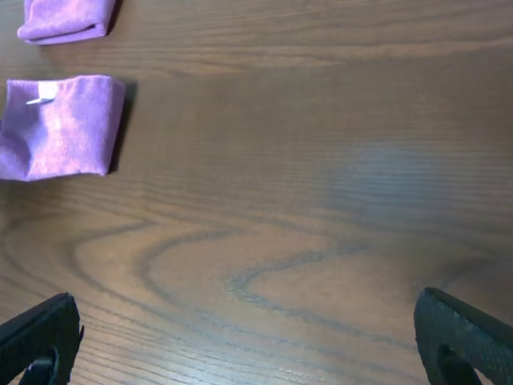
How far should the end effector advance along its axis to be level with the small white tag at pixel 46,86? Around 34.4cm to go.
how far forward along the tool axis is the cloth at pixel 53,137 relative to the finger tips Approx. 29.5cm.
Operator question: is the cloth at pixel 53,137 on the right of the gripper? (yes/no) no
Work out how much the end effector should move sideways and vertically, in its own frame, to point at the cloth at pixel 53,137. The gripper should go 20.6cm to the left and 3.2cm down.
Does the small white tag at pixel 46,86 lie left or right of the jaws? Left, judging by the image.
